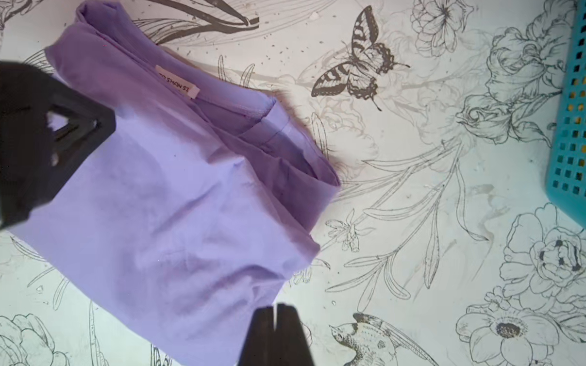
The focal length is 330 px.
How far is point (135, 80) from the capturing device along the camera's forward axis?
0.263m

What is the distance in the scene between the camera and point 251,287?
290 mm

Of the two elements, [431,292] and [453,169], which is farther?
[431,292]

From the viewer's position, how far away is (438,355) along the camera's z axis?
355 millimetres

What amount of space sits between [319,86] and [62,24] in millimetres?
245

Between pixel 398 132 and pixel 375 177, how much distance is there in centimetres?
4.6

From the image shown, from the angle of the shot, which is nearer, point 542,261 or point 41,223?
point 41,223

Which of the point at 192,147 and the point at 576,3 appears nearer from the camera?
the point at 192,147

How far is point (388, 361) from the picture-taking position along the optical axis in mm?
353

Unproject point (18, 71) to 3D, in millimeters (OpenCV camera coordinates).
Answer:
(-115, -44, 126)

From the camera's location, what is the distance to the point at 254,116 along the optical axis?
0.299m

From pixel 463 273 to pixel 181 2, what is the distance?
0.359 m

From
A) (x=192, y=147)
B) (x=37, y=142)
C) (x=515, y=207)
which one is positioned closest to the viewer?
(x=37, y=142)

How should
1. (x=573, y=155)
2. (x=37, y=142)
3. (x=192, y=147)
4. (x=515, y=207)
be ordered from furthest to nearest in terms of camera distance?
(x=515, y=207) → (x=573, y=155) → (x=192, y=147) → (x=37, y=142)

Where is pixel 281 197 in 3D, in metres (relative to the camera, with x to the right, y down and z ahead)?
(-0.012, 0.010, 0.305)

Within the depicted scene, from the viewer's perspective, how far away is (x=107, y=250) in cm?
29.9

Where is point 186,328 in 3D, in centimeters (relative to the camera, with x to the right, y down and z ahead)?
(-9.7, 11.9, 30.5)

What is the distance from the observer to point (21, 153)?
5.17 inches

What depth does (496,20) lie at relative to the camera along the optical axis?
0.972ft

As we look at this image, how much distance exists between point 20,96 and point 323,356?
1.066ft

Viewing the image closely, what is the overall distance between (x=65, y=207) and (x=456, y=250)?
14.47 inches

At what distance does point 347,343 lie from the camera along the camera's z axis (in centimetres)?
34.8

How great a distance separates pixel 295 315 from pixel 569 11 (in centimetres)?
37.1
